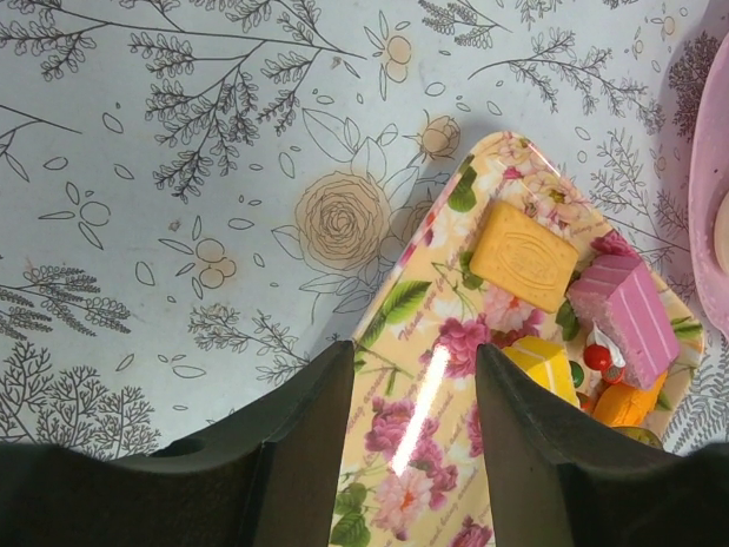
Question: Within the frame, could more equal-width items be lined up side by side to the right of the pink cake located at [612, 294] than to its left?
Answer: No.

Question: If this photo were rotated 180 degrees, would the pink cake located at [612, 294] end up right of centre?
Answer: No.

